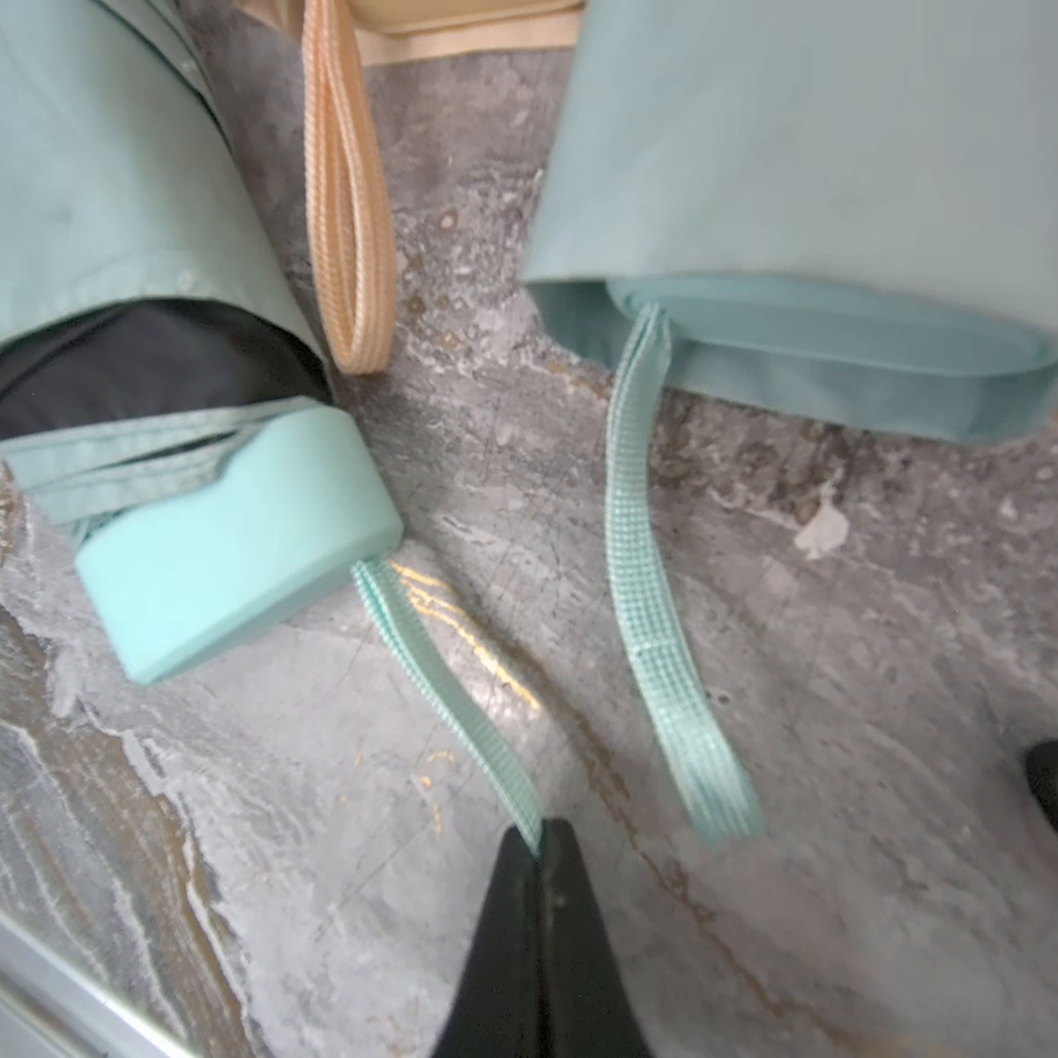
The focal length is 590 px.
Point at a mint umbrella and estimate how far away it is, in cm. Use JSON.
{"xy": [50, 184], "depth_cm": 8.7}
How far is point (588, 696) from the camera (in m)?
0.104
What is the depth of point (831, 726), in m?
0.095
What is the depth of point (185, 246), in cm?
8.9
